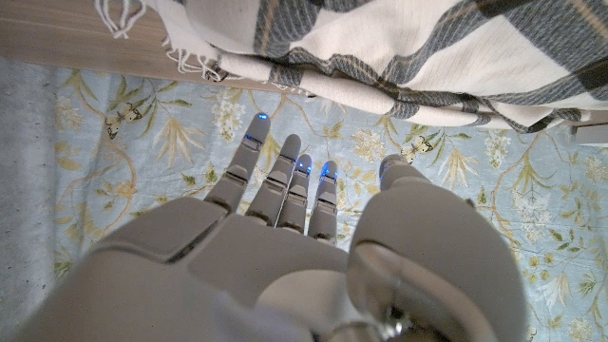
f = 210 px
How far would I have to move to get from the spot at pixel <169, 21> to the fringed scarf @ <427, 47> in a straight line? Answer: It's about 27.2 centimeters.
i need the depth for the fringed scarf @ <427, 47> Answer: I'd estimate 20.9 centimeters.
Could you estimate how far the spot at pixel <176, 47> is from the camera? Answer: Roughly 29.1 centimeters from the viewpoint.
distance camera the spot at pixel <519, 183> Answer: Roughly 56.8 centimeters from the viewpoint.
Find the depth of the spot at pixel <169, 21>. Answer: Looks like 22.9 centimeters.
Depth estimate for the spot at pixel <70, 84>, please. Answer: 44.3 centimeters from the camera.
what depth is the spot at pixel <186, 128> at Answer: Roughly 47.1 centimeters.
